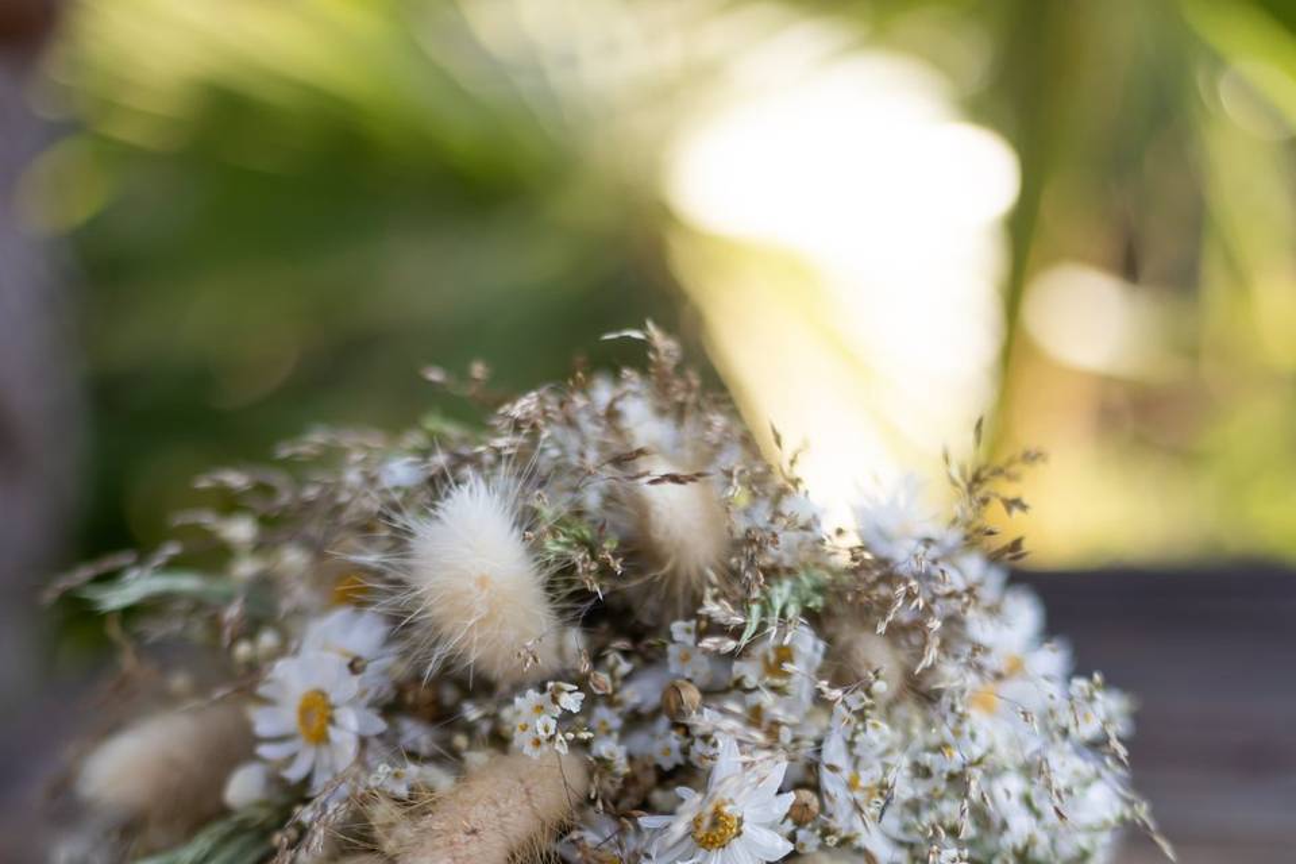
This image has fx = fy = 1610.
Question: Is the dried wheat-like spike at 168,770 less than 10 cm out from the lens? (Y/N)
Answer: N.

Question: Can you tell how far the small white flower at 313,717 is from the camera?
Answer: It's 27.3 cm away.

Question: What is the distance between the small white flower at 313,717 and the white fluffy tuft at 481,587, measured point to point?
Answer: Straight line: 4.1 cm.

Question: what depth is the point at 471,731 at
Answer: Depth: 27.1 cm.

